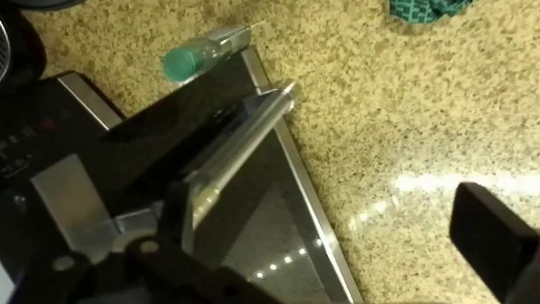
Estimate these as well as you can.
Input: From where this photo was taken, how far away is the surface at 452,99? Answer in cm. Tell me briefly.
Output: The distance from the camera to the surface at 452,99 is 40.6 centimeters.
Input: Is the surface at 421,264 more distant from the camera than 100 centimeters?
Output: No
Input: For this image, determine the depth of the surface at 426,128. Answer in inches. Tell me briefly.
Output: The distance between the lens and the surface at 426,128 is 16.6 inches.
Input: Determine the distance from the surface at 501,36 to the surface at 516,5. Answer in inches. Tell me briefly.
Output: Taking depth into account, the surface at 501,36 and the surface at 516,5 are 0.9 inches apart.
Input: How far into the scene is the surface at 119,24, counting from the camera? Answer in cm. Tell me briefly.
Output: The range from the camera to the surface at 119,24 is 46.2 centimeters.
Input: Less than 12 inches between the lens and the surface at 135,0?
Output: No
